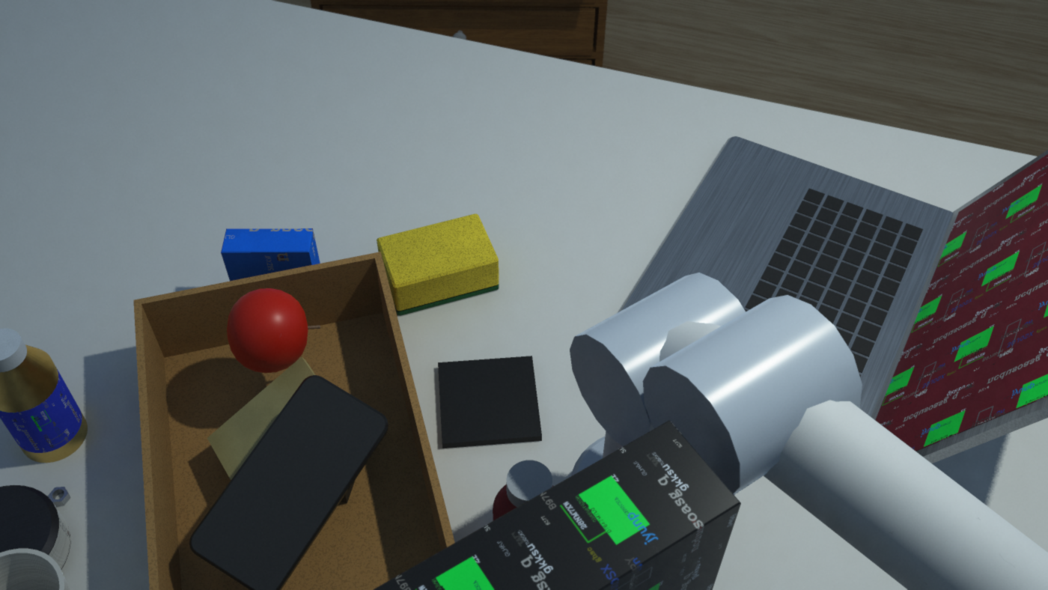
Which is nearer to us in this shot, the phone at (289,485) or the tile at (488,402)? phone
Between the tile at (488,402) and the sponge at (439,263), what's the distance (centimetres)? Just the number. 13.3
The nut at (58,492): less than 40 cm from camera? no
Which one is farther, camera-wise: the sponge at (439,263) or the surface at (984,52)? surface at (984,52)
What's the depth of the surface at (888,24) in this frame (centimetres)? Just the number. 263.5
Which is more close to camera, the surface at (790,260) or the surface at (74,519)? surface at (74,519)
what is distance of the surface at (247,145) to the camera
Use centimetres. Just the number. 108.1
